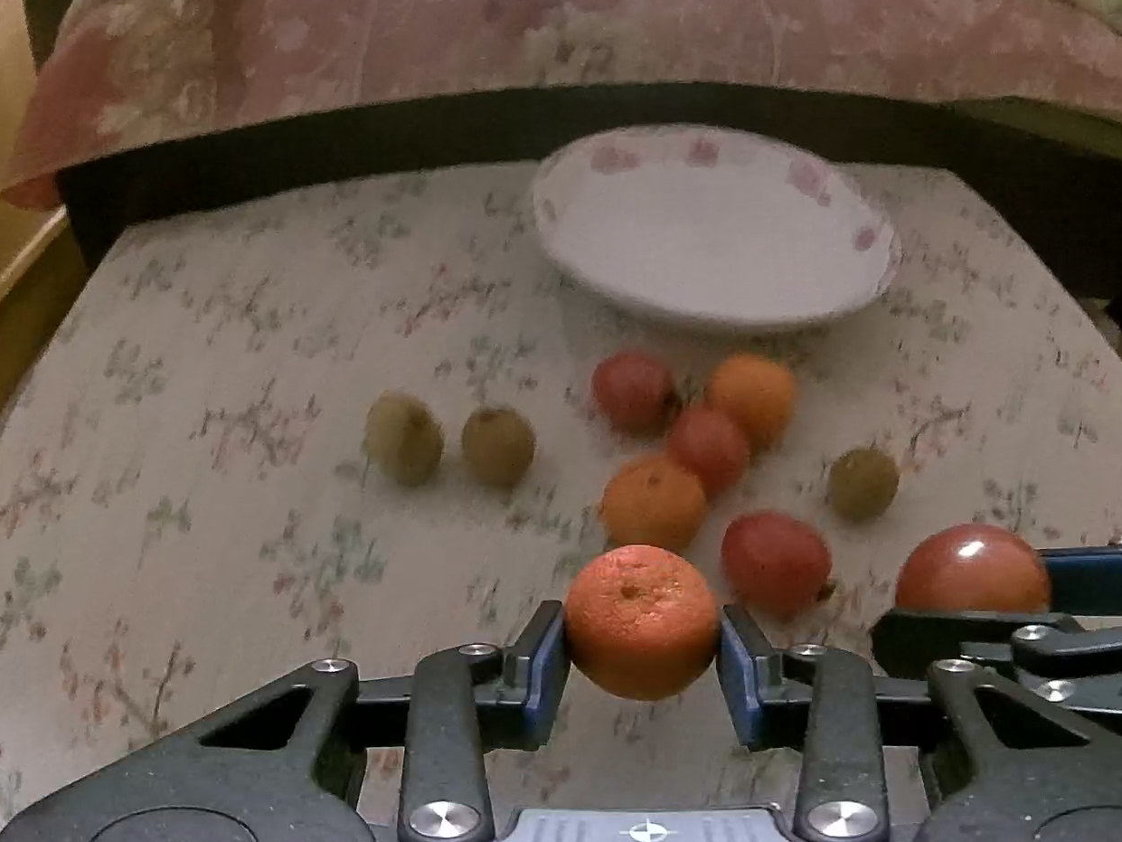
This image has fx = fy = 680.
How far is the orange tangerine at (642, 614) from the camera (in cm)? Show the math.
Physical size ≈ 3.4 cm
Opposite edges: (642, 544), (642, 701)
Size in the image = 701 − 544 = 157 px
Depth = focal length × physical size / size in the image = 680 × 3.4 / 157 = 14.7 cm
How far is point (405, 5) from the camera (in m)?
0.296
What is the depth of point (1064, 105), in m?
0.395
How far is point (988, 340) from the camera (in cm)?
30.9
